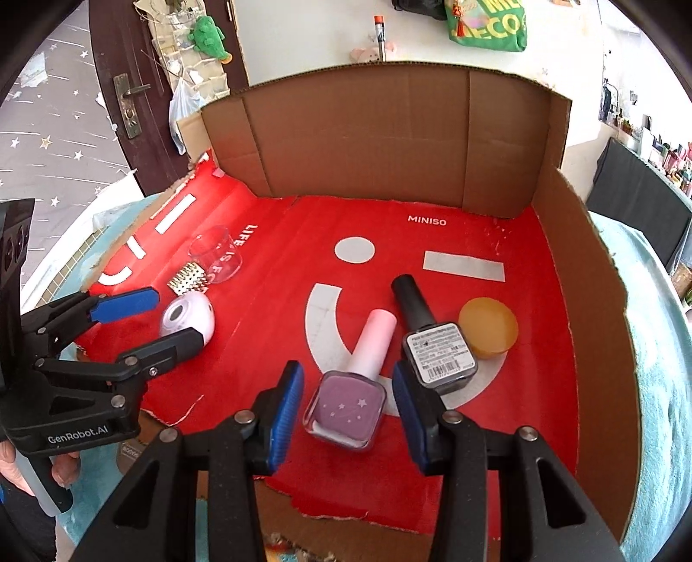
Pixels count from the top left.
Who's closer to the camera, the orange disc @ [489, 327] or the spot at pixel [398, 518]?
The spot at pixel [398, 518]
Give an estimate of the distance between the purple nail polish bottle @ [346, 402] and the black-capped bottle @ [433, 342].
Approximately 2.1 inches
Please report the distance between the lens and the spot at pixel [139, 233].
Approximately 7.7 inches
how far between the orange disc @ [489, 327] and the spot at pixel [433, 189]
Approximately 5.8 inches
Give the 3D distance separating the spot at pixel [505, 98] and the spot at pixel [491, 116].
Approximately 0.8 inches
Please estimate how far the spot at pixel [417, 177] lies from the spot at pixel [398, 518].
Approximately 10.0 inches
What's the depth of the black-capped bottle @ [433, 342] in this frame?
Approximately 5.1 inches
